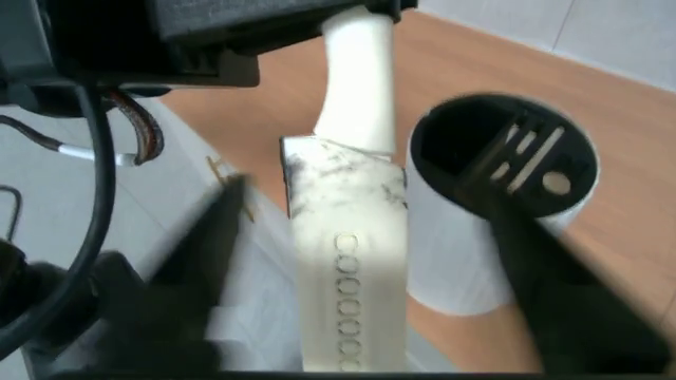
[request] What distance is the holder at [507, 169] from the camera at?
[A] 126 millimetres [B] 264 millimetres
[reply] B
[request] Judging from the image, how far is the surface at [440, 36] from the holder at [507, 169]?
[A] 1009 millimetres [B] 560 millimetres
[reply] B
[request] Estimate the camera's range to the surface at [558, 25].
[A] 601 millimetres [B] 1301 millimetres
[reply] A
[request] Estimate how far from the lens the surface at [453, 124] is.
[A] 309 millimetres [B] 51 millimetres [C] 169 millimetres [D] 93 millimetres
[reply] A
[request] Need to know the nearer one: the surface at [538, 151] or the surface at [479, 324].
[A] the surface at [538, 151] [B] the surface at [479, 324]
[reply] A
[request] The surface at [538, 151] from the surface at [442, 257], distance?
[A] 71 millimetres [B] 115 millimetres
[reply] B
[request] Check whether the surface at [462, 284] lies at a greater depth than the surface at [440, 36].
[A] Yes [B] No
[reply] B
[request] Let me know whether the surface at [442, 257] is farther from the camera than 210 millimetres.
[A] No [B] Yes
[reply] B
